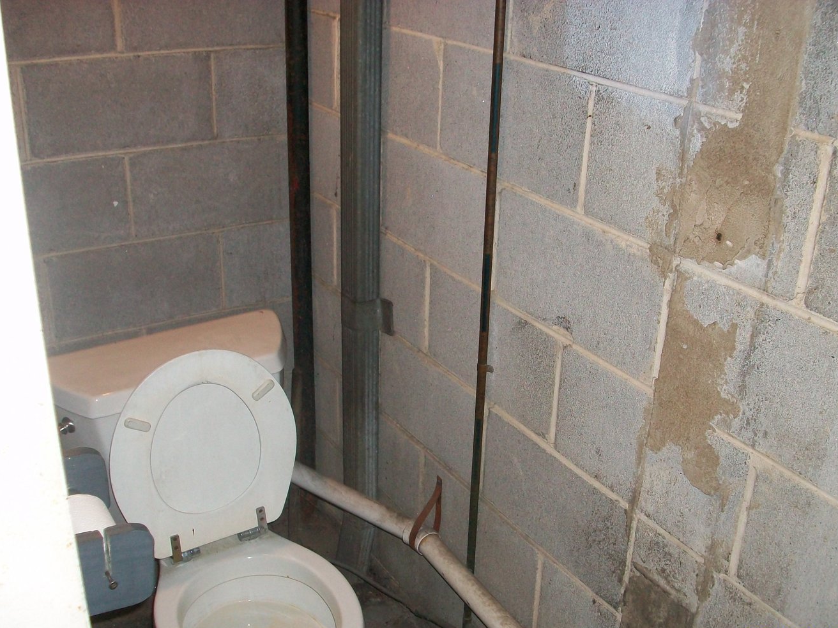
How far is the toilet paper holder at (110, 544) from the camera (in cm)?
101.8
